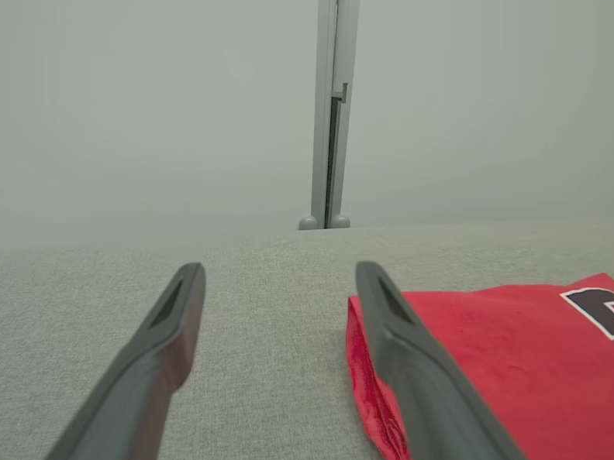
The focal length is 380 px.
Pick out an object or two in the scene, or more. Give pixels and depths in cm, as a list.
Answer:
- garment (529,369): 20.9 cm

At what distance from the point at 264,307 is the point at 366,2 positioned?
0.592 meters

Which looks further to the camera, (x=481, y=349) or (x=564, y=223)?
(x=564, y=223)

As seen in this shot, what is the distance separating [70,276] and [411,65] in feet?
2.139

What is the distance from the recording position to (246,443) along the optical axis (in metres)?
0.198

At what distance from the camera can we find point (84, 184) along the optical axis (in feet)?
2.331

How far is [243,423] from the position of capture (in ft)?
0.683

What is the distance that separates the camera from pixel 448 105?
749mm

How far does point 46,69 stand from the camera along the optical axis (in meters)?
0.623

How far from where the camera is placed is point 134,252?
1.328 feet

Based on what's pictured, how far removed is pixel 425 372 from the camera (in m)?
0.070

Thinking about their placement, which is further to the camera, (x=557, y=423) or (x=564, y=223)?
(x=564, y=223)

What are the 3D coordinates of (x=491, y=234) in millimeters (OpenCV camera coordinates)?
(221, 6, 460)

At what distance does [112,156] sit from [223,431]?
2.095 feet

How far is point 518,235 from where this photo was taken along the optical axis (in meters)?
0.459

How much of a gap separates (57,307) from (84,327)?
0.147 feet

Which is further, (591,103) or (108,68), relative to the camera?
(591,103)

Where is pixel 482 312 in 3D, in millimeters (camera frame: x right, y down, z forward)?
(112, 53, 241)
